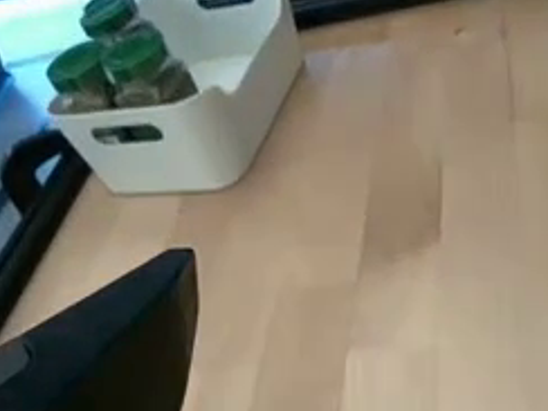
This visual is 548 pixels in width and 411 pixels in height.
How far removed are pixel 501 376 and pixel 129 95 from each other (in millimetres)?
292

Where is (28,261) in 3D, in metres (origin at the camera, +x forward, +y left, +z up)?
(0.532, 0.175, -0.039)

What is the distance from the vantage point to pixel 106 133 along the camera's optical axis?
51.4 centimetres

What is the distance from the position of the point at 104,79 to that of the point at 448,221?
9.69 inches

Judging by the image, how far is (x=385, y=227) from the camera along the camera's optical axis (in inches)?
17.42

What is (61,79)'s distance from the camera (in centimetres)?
49.3

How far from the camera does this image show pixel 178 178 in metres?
0.523

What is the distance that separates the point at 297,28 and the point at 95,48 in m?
0.227

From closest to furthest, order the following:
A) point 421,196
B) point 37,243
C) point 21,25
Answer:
point 421,196, point 37,243, point 21,25

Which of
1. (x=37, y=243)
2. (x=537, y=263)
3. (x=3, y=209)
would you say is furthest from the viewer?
(x=3, y=209)

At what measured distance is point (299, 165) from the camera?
51.9 centimetres

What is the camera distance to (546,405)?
0.324 metres

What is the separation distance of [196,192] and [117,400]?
45.9cm

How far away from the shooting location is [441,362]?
1.181 feet

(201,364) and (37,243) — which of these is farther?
(37,243)

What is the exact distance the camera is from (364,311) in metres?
0.401

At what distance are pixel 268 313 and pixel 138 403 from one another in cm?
34.2

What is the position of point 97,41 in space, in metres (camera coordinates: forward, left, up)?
(0.508, 0.122, 0.114)

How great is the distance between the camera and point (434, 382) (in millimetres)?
353

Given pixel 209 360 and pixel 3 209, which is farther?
pixel 3 209

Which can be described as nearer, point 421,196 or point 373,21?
point 421,196

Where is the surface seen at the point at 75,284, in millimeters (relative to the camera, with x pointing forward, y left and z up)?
(506, 134, -53)

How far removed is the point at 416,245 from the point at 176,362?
33.9 centimetres
